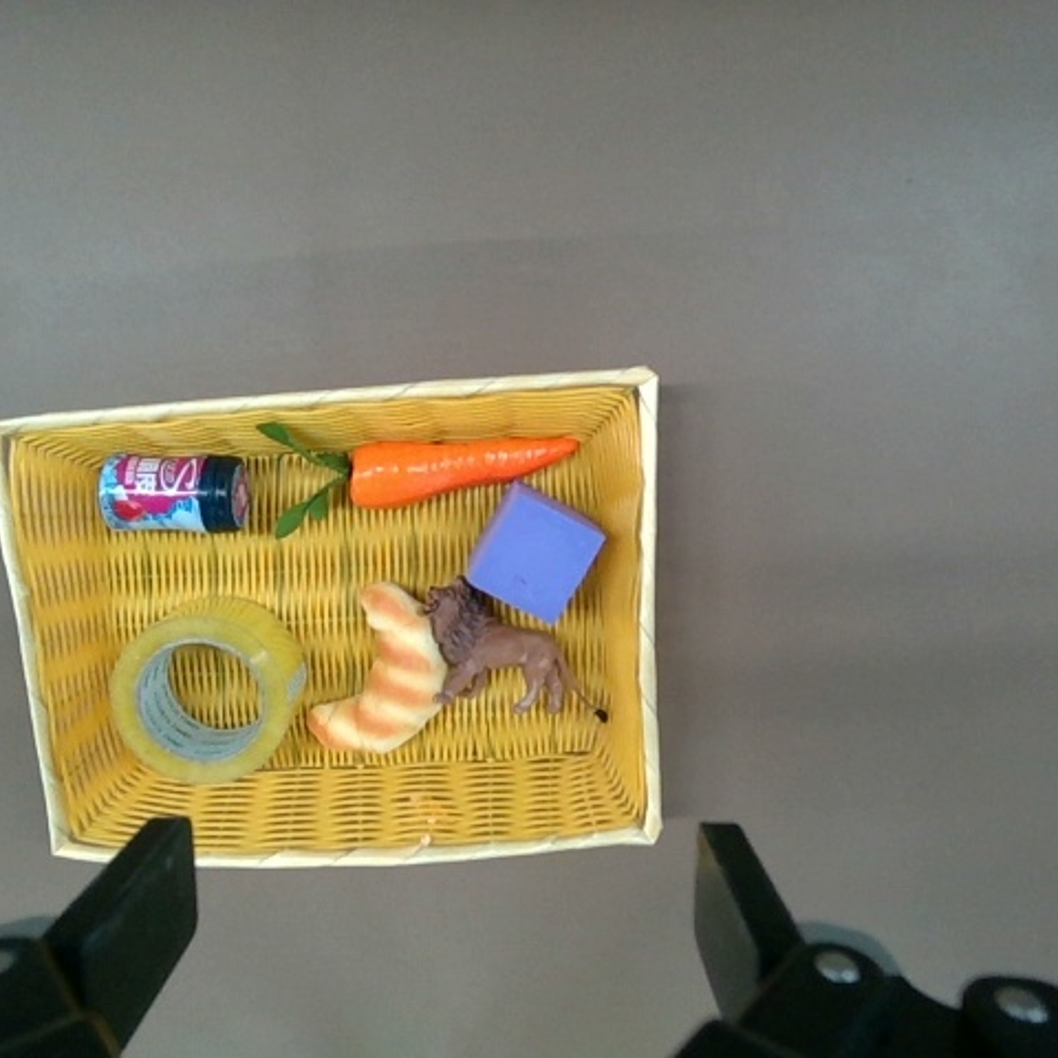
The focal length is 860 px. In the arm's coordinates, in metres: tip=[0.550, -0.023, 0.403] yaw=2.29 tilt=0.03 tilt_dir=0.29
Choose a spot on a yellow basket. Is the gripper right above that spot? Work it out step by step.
Yellow basket: at (492, 781)
Going straight down, the gripper lands at: (494, 549)
Offset right in the picture ≈ -0.005 m
Offset up in the picture ≈ -0.165 m
Picture right, in the arm's axes = (cos(yaw), sin(yaw)) = (cos(2.29), sin(2.29)) = (-0.659, 0.752)
Picture up, in the arm's axes = (-sin(yaw), cos(yaw)) = (-0.752, -0.659)
Move = offset right * picture right + offset up * picture up = -0.005 * (-0.659, 0.752) + (-0.165) * (-0.752, -0.659) = (0.127, 0.105) m
Goal = tip + move = (0.550, -0.023) + (0.127, 0.105) = (0.677, 0.082) m
Length of the move = sqrt(0.127^2 + 0.105^2) = 0.165 m
Lined up (within 0.02 m)? 0.165 >= 0.02, so no
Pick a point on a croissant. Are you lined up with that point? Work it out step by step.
Croissant: at (395, 706)
Going straight down, the gripper lands at: (494, 549)
Offset right in the picture ≈ -0.065 m
Offset up in the picture ≈ -0.105 m
Picture right, in the arm's axes = (cos(yaw), sin(yaw)) = (cos(2.29), sin(2.29)) = (-0.659, 0.752)
Picture up, in the arm's axes = (-sin(yaw), cos(yaw)) = (-0.752, -0.659)
Move = offset right * picture right + offset up * picture up = -0.065 * (-0.659, 0.752) + (-0.105) * (-0.752, -0.659) = (0.122, 0.020) m
Goal = tip + move = (0.550, -0.023) + (0.122, 0.020) = (0.672, -0.003) m
Length of the move = sqrt(0.122^2 + 0.020^2) = 0.124 m
Lined up (within 0.02 m)? 0.124 >= 0.02, so no
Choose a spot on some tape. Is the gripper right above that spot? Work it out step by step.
Tape: at (192, 750)
Going straight down, the gripper lands at: (494, 549)
Offset right in the picture ≈ -0.198 m
Offset up in the picture ≈ -0.135 m
Picture right, in the arm's axes = (cos(yaw), sin(yaw)) = (cos(2.29), sin(2.29)) = (-0.659, 0.752)
Picture up, in the arm's axes = (-sin(yaw), cos(yaw)) = (-0.752, -0.659)
Move = offset right * picture right + offset up * picture up = -0.198 * (-0.659, 0.752) + (-0.135) * (-0.752, -0.659) = (0.232, -0.060) m
Goal = tip + move = (0.550, -0.023) + (0.232, -0.060) = (0.782, -0.083) m
Length of the move = sqrt(0.232^2 + (-0.060)^2) = 0.240 m
Lined up (within 0.02 m)? 0.240 >= 0.02, so no
